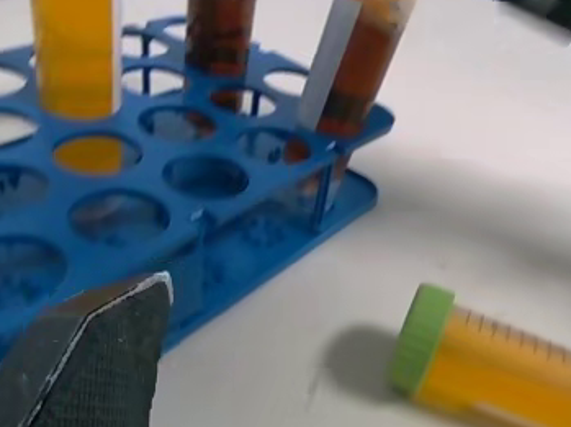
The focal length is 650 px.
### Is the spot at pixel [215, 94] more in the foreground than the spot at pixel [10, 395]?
Nope.

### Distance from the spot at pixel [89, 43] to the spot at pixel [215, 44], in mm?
66

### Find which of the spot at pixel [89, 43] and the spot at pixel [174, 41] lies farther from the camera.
spot at pixel [174, 41]

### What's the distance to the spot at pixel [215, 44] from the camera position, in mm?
277

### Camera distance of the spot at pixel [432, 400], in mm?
201

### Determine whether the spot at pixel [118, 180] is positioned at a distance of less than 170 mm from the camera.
Nope.

